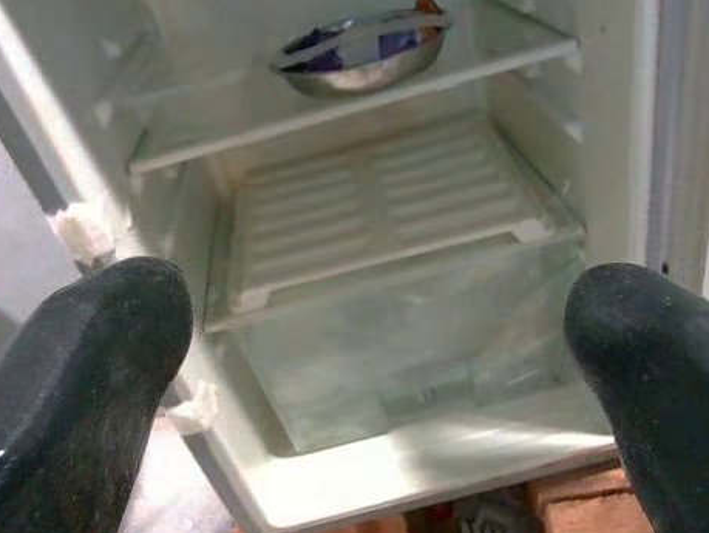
Q1. Range to the surface at 73,359?
A1. 66mm

Q2. Give me the depth of the surface at 342,519.
A2. 693mm

Q3. For this image, determine the depth of the surface at 99,427.
A3. 69mm

Q4. What is the true 3D distance from the surface at 25,65 to the surface at 99,427?
A4. 395mm

Q5. Can you tell how far the surface at 339,201 is from the camera?
A5. 697mm

Q6. What's the depth of the surface at 25,65 in this frame?
A6. 390mm

Q7. How far are the surface at 73,359 and the surface at 630,458 from each other?
A7. 73mm

